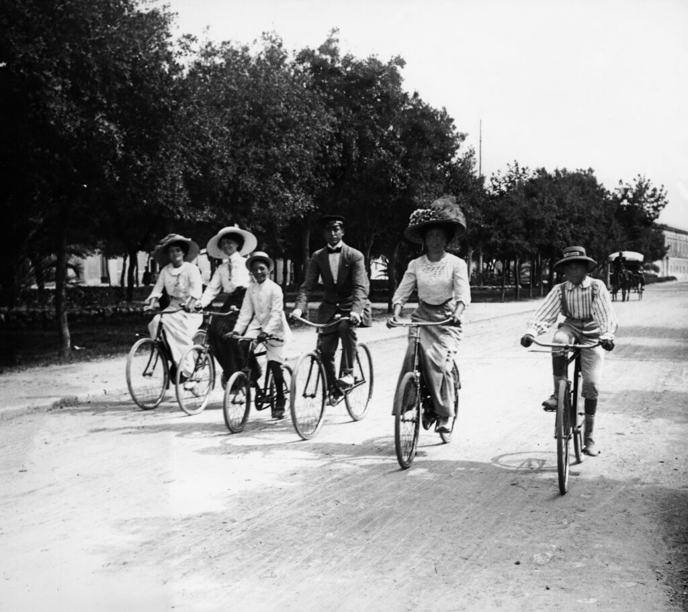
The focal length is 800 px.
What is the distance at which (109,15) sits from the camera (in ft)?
40.4

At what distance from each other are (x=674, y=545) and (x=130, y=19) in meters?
11.2

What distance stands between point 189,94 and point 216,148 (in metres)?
2.64

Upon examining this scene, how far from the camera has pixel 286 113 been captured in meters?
19.1

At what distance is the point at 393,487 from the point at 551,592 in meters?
1.95

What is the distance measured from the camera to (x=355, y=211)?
26641mm

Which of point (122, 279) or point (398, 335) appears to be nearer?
point (398, 335)

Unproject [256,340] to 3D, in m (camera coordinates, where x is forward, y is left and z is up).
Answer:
(7.54, 0.82, -0.33)

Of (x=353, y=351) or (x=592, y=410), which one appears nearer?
(x=592, y=410)

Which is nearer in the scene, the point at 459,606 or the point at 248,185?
the point at 459,606

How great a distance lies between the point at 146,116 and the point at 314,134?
7.31m

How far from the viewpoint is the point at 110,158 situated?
12539 mm

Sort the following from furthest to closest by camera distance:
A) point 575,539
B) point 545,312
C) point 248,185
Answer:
point 248,185 → point 545,312 → point 575,539

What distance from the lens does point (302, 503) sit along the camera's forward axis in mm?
5207

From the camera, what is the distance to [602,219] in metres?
49.2

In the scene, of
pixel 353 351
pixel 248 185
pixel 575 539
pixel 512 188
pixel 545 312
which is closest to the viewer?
pixel 575 539

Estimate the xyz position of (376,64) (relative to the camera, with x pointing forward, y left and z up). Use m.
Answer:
(23.08, -0.94, 6.97)

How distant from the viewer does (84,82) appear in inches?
477

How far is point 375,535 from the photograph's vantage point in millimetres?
4570

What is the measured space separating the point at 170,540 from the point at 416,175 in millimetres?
21459

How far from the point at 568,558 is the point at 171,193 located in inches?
433

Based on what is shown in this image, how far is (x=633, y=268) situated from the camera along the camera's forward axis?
48.2 metres

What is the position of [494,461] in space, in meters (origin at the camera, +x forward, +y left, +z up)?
(6.34, -1.19, -1.23)
